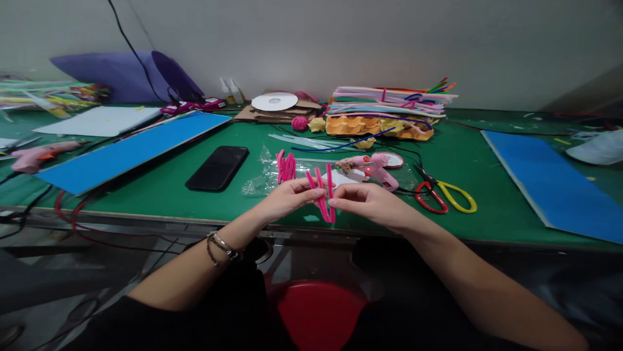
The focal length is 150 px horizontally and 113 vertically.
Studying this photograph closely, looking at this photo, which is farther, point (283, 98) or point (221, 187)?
point (283, 98)

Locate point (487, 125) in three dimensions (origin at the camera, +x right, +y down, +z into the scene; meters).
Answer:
(0.605, -0.218, 0.515)

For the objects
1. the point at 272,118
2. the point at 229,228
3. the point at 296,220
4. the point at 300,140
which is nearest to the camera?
the point at 229,228

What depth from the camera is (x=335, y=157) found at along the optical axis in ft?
1.298

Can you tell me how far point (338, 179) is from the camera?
339 millimetres

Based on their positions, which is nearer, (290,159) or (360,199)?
(360,199)

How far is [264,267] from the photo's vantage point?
0.816 metres

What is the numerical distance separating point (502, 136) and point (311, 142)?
586 millimetres

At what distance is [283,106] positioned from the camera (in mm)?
481

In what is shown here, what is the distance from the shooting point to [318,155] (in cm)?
39.7

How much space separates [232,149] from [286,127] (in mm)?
197

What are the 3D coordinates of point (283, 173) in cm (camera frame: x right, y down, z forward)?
(-4.9, -0.3, 33.3)

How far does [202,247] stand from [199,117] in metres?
0.525

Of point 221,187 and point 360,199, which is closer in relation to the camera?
point 360,199

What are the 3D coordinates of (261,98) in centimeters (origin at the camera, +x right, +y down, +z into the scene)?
(-15.0, -33.3, 51.1)

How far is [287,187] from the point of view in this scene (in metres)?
0.221

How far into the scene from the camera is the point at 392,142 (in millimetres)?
441

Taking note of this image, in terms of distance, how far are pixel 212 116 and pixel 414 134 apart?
2.041 ft

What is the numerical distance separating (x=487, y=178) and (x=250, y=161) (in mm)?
550

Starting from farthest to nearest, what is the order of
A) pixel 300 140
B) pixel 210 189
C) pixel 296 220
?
pixel 300 140
pixel 210 189
pixel 296 220

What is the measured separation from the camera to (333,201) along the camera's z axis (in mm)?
195

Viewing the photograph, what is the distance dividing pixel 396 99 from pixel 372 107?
2.64 inches

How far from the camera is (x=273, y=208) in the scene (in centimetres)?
20.4
